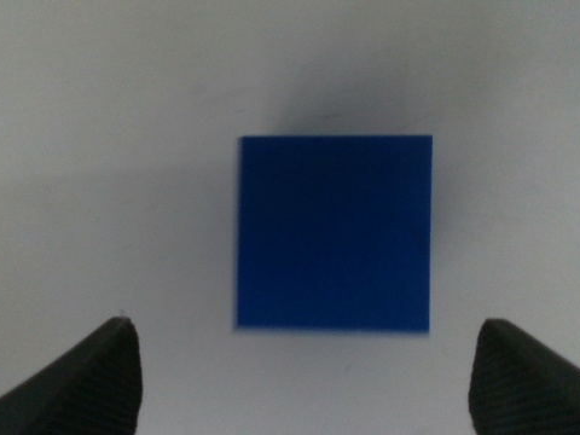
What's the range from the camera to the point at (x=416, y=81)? 19.4 centimeters
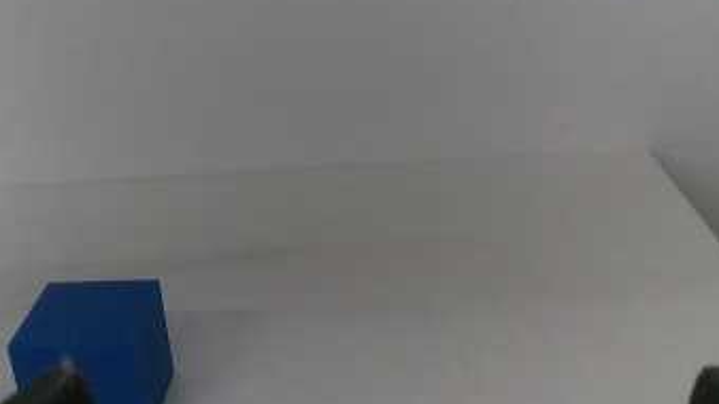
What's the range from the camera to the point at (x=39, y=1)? 60.9 centimeters
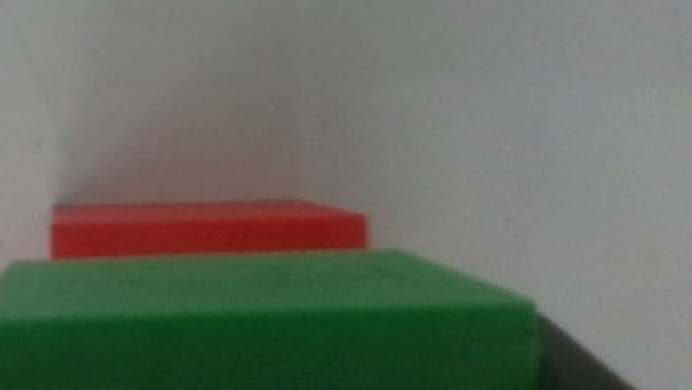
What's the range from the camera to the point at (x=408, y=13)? 23.8 centimeters
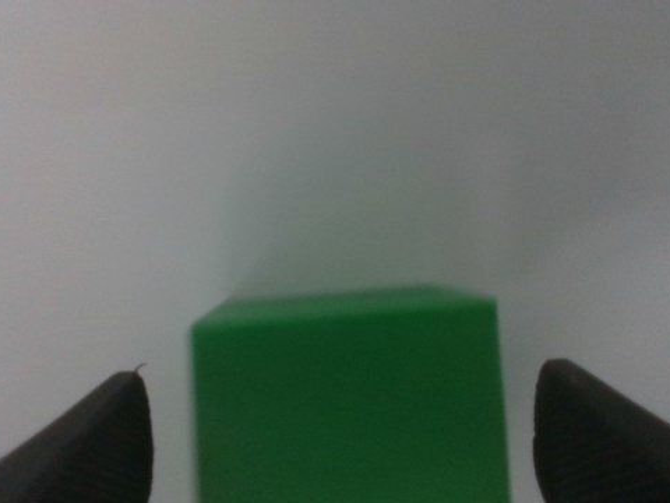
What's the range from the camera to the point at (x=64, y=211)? 15.8 centimeters
